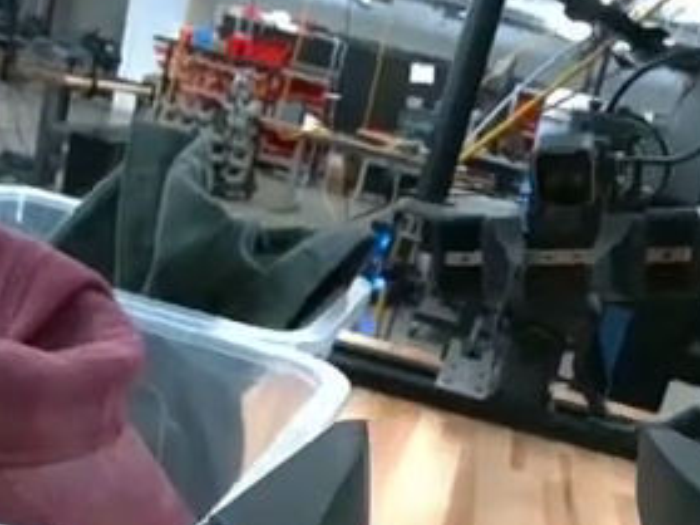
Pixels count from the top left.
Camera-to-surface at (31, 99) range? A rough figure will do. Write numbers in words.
Three thousand nine hundred forty-six millimetres.

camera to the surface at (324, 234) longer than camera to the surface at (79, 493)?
Yes.

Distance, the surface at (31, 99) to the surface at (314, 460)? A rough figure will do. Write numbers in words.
Four thousand one hundred eighty-two millimetres.

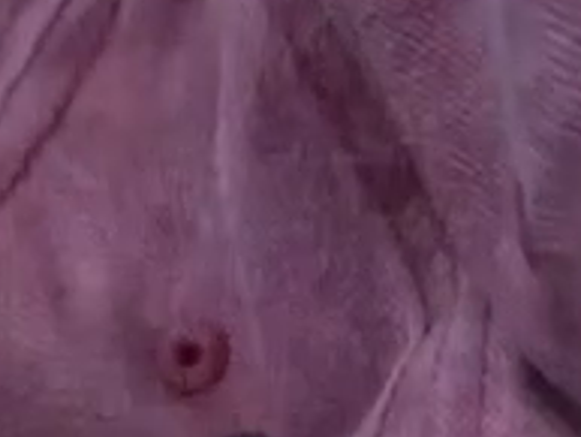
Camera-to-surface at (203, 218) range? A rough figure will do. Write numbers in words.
One hundred thirteen millimetres.

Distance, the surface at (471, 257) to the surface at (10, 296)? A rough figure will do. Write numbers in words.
Fifty-two millimetres.

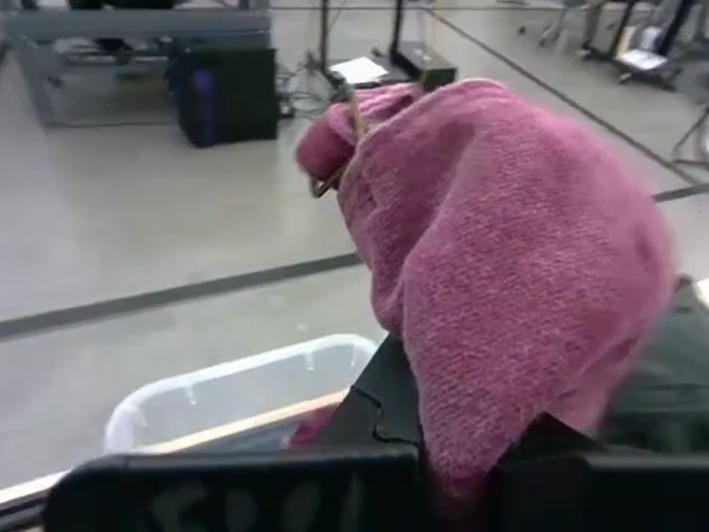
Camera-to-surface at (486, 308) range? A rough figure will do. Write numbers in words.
Seventy-four millimetres.

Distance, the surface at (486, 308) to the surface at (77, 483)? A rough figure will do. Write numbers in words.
Fifty-seven millimetres.

